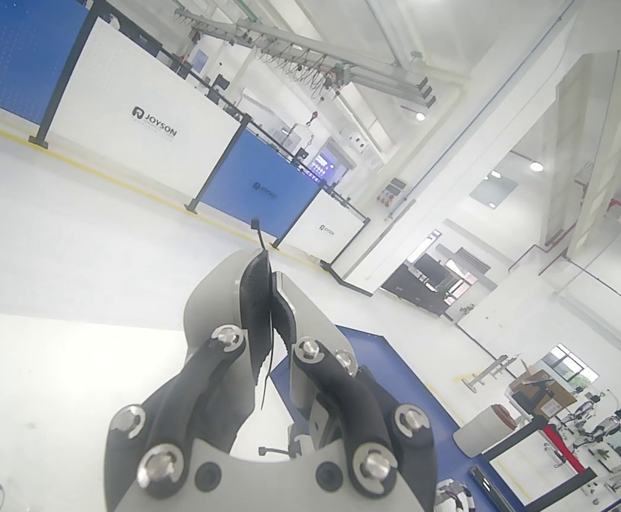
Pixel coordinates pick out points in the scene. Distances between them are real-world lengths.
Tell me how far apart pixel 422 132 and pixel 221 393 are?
5.26 meters

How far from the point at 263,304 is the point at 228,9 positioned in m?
6.22

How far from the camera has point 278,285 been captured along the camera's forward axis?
121 mm

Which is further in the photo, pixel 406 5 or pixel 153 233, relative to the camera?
pixel 406 5

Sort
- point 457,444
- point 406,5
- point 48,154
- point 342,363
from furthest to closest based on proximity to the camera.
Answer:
point 406,5, point 48,154, point 457,444, point 342,363

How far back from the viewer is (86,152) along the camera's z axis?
2.48 m

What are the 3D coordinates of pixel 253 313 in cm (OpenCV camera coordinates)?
(-2.2, 2.2, 10.9)

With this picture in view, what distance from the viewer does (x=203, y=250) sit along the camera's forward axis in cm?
264.1

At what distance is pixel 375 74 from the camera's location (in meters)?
4.84

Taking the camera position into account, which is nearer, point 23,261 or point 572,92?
point 23,261

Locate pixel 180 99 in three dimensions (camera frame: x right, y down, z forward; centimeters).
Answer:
(-117.5, -143.5, 255.7)

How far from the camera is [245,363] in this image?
0.279 feet

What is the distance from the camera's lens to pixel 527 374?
2.65 m

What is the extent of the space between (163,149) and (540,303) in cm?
734.9

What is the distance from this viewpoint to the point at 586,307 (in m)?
5.75

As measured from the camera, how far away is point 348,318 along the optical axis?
383.4 centimetres

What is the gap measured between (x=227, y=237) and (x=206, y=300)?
336.7 cm

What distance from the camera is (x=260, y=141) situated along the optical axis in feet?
10.54

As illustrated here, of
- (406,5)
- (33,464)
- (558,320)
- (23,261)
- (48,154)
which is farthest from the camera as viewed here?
(558,320)

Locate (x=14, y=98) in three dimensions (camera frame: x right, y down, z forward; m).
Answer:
(-2.256, -1.235, 1.890)

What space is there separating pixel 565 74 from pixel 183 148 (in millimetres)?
5024

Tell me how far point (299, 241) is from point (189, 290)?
2580 mm

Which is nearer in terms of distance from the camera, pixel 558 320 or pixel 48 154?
pixel 48 154
